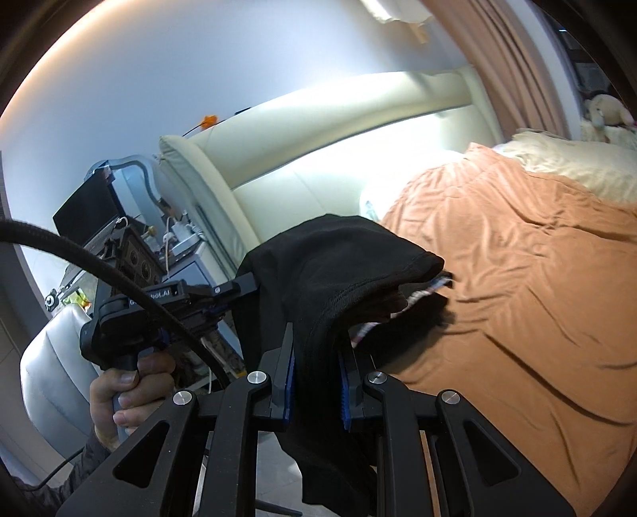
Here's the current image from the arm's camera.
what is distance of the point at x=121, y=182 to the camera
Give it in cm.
89.6
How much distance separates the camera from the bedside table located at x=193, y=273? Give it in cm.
67.0
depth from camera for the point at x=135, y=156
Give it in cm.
83.9
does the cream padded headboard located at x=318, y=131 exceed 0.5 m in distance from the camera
yep
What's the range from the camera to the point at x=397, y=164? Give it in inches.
35.1
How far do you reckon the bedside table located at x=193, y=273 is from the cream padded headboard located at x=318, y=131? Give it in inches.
25.7
